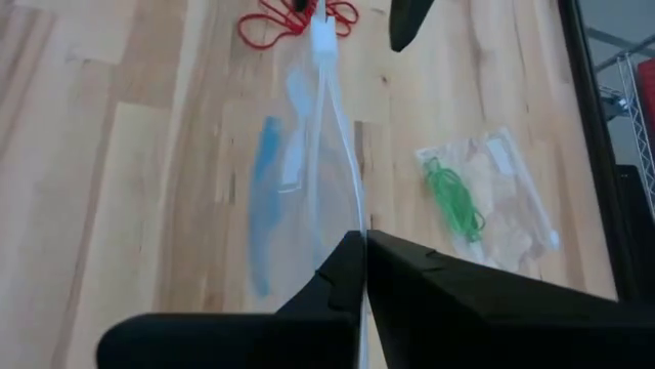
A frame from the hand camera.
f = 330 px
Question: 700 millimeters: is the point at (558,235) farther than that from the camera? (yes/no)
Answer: no

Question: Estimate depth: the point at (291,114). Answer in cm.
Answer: 33.3 centimeters

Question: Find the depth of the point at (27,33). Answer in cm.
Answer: 27.4 centimeters

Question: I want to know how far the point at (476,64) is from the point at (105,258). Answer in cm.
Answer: 46.5 centimeters

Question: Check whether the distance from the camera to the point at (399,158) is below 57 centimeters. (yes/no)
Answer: yes

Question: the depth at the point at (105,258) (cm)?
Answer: 25.3 centimeters

